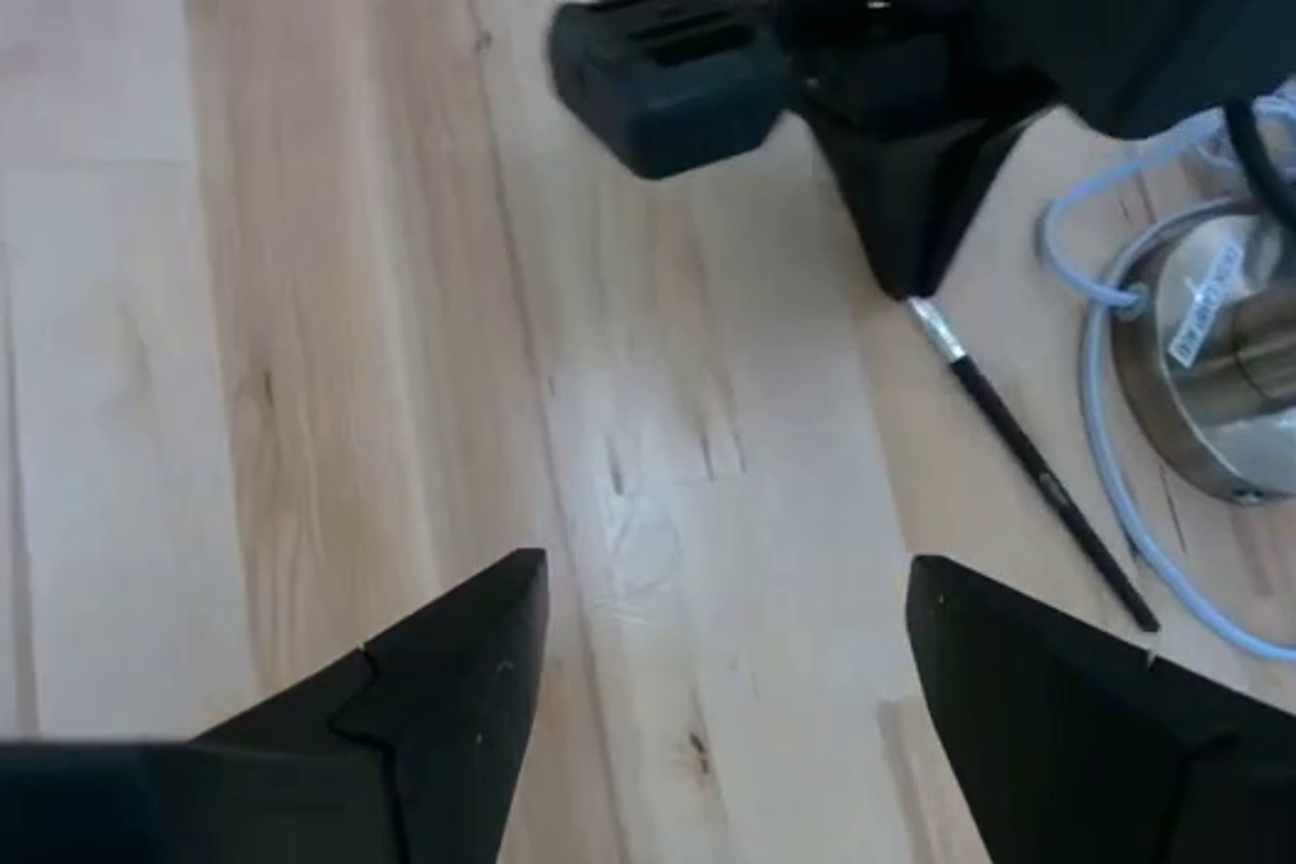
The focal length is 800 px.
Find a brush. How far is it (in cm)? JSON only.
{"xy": [1013, 430], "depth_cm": 24.9}
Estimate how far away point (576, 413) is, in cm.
21.8
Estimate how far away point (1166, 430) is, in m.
0.256
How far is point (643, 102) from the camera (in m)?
0.160
